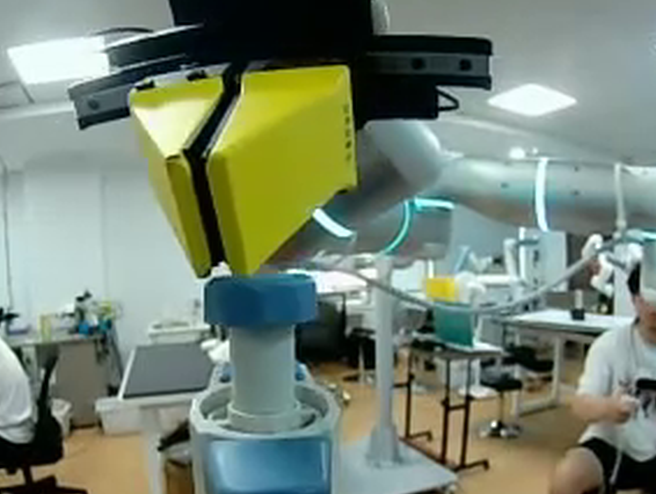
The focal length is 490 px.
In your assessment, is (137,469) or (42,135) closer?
(137,469)

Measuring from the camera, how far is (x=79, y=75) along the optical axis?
2868mm

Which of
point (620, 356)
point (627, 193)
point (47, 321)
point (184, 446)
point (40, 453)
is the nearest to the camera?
point (627, 193)

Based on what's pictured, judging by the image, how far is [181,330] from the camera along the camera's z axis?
366.3cm

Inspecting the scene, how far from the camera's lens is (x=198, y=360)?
2.216 meters

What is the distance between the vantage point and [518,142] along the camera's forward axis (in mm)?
5340

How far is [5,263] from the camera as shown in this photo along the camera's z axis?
4.443m

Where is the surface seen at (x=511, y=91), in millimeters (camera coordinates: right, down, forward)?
(1579, -1405, 3929)

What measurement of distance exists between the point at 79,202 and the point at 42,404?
3156mm

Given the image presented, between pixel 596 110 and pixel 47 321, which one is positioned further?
pixel 596 110

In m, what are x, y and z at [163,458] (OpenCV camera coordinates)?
(-0.820, 1.040, 2.195)

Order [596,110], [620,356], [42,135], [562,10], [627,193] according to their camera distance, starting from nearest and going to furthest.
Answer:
[627,193], [620,356], [562,10], [42,135], [596,110]

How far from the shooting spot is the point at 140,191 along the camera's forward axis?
5.062m

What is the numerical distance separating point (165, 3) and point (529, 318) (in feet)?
10.159

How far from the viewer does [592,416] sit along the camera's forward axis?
145.2cm

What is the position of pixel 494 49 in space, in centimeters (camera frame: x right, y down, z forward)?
(119.0, -144.8, 317.9)

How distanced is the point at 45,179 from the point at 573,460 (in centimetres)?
507.2

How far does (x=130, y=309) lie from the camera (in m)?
4.910

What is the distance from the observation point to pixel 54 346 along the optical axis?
128.42 inches

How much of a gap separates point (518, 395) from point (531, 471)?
4.061 ft

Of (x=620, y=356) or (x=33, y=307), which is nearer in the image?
(x=620, y=356)

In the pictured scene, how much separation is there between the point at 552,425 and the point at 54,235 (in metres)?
4.919

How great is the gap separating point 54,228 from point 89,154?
2.825 feet
